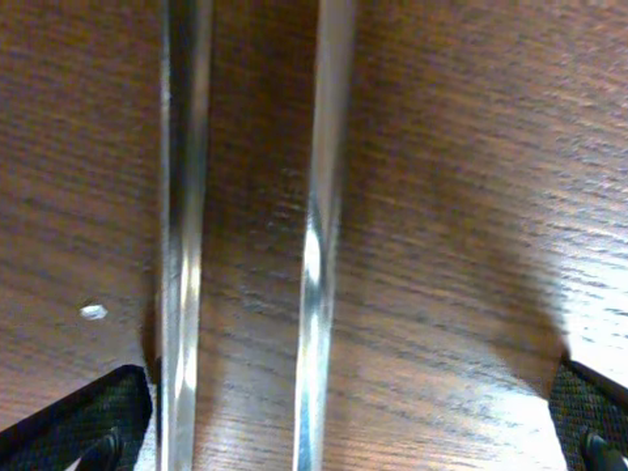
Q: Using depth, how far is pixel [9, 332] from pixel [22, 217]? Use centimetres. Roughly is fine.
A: Roughly 3 centimetres.
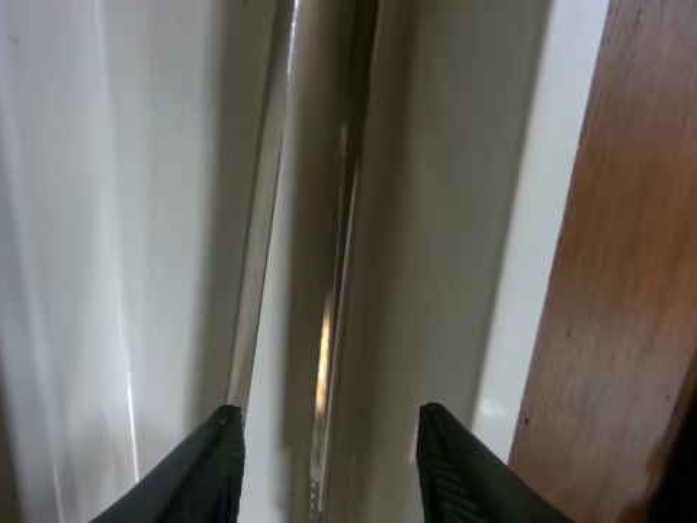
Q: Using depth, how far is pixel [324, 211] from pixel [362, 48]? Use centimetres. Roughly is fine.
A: Roughly 5 centimetres.
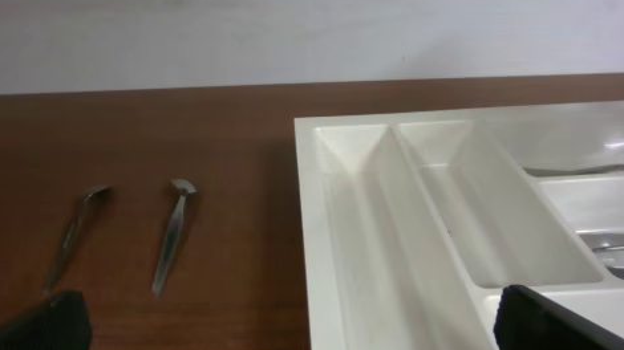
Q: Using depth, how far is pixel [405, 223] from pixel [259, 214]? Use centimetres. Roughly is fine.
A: Roughly 13 centimetres.
